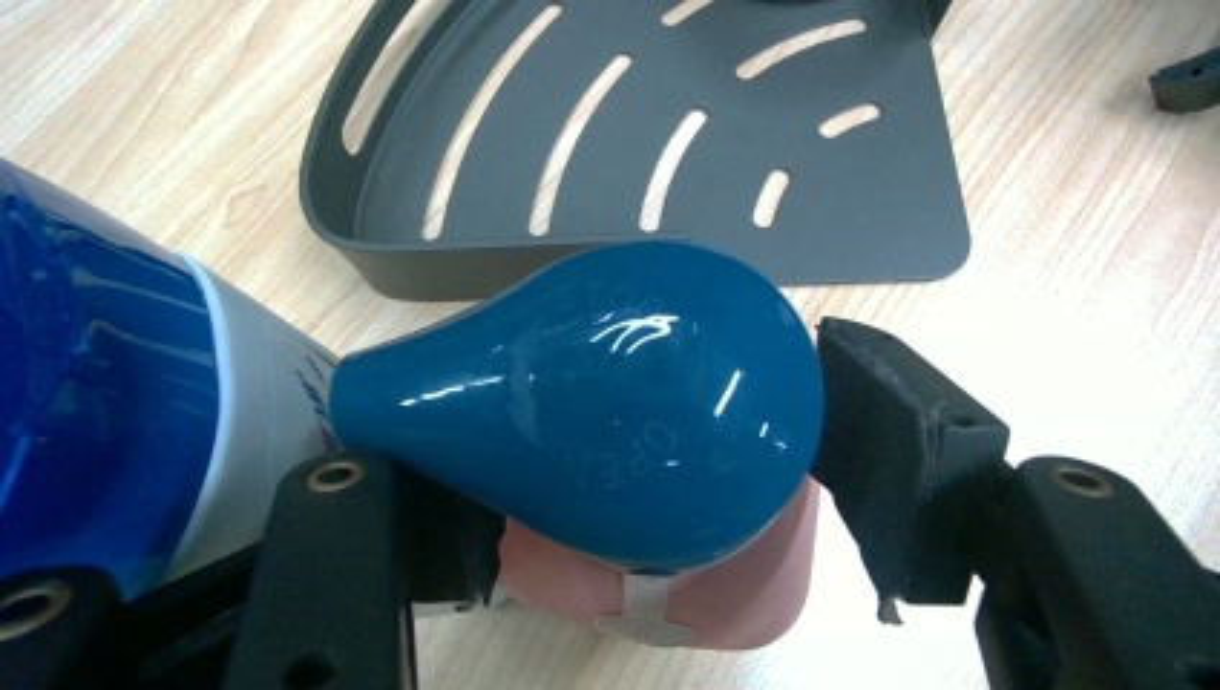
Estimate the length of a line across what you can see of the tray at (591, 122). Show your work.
Actual size ≈ 22.6 cm
Edges: (306, 149), (950, 149)
Size in pixels = 950 - 306 = 644 px
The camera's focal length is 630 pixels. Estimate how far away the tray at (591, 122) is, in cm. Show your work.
Depth = focal length · actual size / size in pixels = 630 · 22.6 / 644 = 22.1 cm
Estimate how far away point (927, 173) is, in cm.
22.5
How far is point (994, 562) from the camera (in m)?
0.071
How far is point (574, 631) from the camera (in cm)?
19.0
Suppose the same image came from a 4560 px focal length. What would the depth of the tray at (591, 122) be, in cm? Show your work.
Depth = focal length · actual size / size in pixels = 4560 · 22.6 / 644 = 160.0 cm
